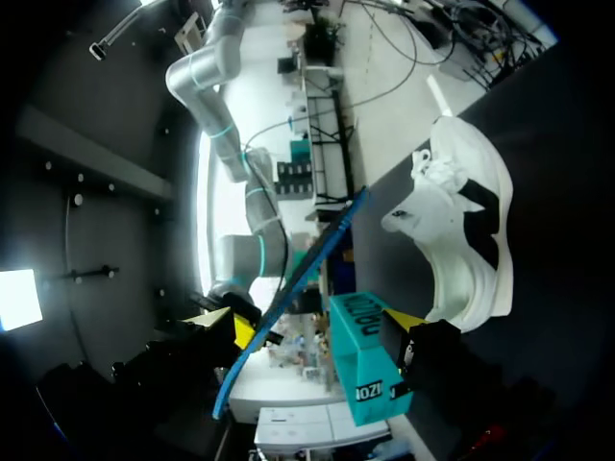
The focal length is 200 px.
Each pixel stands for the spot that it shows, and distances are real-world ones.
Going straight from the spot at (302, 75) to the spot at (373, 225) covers 3.6 m.
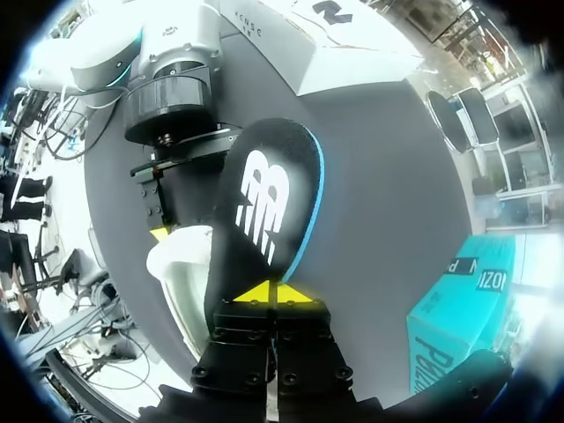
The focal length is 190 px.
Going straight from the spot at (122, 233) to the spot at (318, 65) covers 0.3 m.
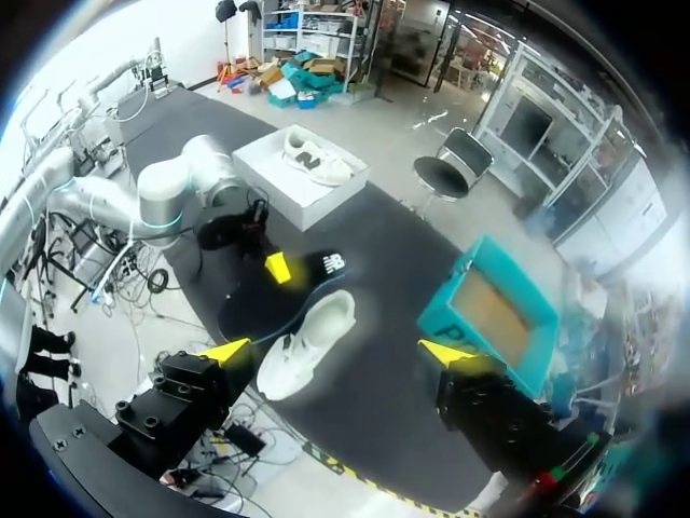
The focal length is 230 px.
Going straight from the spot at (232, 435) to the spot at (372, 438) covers 0.9 m.
